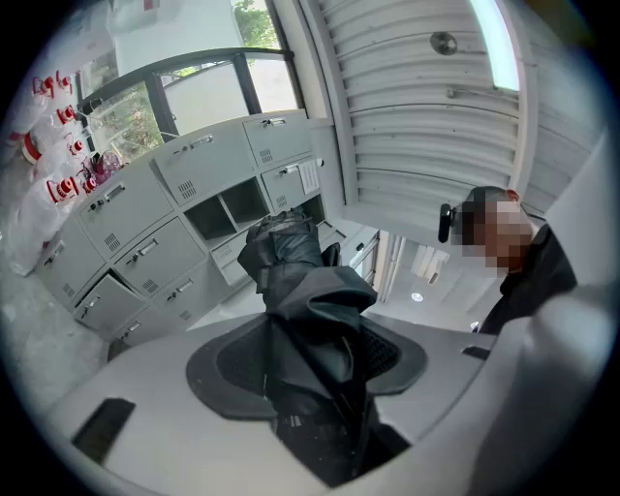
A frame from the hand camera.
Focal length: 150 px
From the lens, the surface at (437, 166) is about 116.4 centimetres away.
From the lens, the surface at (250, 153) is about 68.7 centimetres away.
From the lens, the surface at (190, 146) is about 47.4 centimetres away.
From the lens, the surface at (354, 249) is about 307.6 centimetres away.
